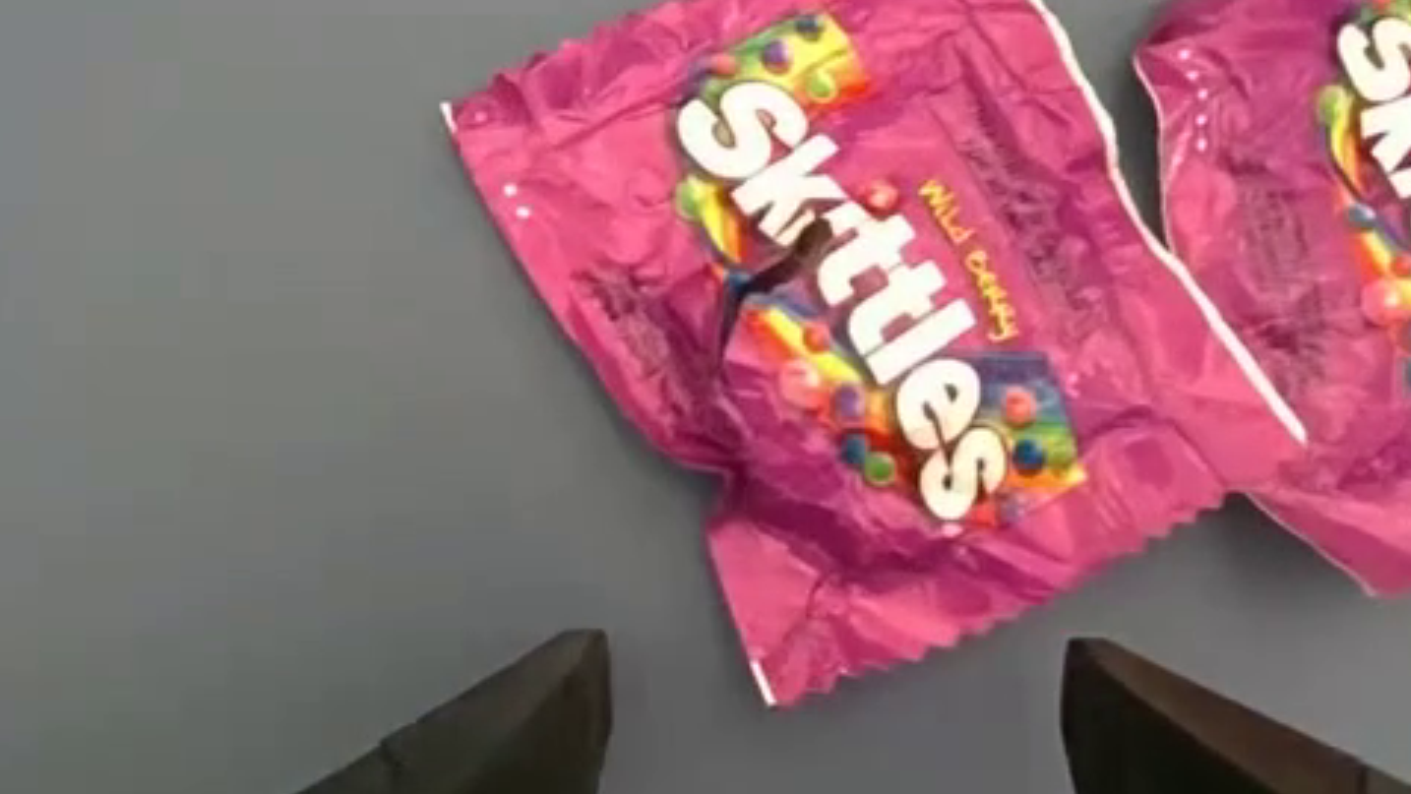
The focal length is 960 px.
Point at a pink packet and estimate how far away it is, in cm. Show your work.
Location: (881, 311)
Endpoints: (631, 418), (1111, 146)
Apparent size = sqrt((1111 - 631)^2 + (418 - 146)^2) = 552 px
Actual size: about 6.2 cm
Distance from the camera = focal length * actual size / apparent size = 960 * 6.2 / 552 = 10.8 cm
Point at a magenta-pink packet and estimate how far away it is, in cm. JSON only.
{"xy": [1406, 190], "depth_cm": 11.5}
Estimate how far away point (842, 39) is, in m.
0.106
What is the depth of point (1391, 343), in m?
0.113
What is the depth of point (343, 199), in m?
0.100
